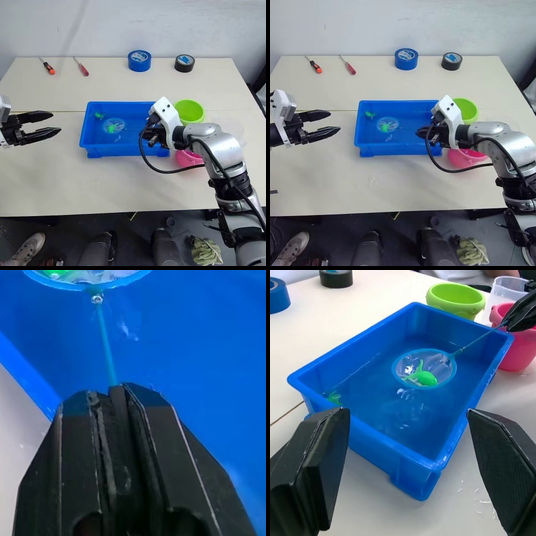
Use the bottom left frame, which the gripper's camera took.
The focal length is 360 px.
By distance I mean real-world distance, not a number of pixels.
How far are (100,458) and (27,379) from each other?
11.0 centimetres

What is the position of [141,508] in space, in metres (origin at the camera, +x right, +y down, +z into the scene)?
(0.001, 0.018, 0.063)

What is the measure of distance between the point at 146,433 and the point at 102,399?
1.8 cm

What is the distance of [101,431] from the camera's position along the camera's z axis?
71 millimetres

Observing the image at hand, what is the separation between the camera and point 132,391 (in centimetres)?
8.4

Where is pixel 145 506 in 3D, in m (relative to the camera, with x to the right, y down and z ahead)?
(0.002, 0.018, 0.063)

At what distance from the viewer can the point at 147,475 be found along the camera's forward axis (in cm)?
6.3

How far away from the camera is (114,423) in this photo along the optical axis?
2.92 inches

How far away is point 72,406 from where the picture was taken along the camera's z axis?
76 millimetres

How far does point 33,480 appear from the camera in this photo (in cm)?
6.1

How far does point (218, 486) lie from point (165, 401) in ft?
0.07

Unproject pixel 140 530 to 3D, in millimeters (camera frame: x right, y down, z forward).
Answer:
(1, 22, 65)

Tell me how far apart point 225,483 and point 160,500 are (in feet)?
0.04

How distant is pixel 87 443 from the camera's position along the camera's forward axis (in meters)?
0.07

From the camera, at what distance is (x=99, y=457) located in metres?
0.06

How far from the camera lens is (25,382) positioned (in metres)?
0.16
